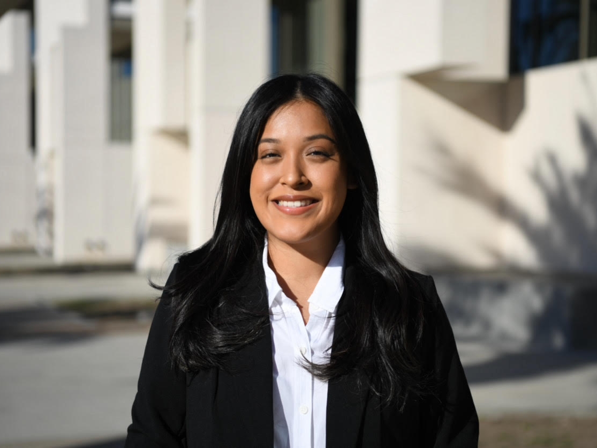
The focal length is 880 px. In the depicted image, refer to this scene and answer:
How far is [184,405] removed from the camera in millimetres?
2375

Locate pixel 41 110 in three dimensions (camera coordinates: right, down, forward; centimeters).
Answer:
(-827, -365, 2816)

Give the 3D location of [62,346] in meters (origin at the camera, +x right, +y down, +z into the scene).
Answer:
(-2.74, 1.43, 10.19)

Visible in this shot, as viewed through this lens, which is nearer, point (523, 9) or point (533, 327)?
point (533, 327)

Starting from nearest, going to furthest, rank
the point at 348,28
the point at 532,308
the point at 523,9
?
the point at 532,308
the point at 523,9
the point at 348,28

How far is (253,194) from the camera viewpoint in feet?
8.16

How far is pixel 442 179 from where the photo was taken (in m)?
11.1

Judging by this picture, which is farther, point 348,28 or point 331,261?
point 348,28

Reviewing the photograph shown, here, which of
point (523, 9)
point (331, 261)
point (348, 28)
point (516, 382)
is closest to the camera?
point (331, 261)

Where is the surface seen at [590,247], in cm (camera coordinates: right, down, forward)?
(348, 28, 1042)

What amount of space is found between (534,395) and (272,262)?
5237 mm

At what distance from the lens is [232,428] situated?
2.30 meters

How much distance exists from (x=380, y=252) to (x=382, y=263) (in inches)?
1.7

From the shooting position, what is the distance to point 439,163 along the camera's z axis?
1105cm

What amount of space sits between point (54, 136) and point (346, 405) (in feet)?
76.8

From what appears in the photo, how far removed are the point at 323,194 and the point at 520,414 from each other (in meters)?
4.73

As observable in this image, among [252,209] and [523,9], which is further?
[523,9]

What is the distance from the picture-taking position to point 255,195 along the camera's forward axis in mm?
2482

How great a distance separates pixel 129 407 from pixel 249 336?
5.14 metres

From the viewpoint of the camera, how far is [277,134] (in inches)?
94.7

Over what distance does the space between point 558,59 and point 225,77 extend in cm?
627

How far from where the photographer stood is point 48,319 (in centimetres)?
1244

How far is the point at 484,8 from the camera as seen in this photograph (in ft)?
33.6
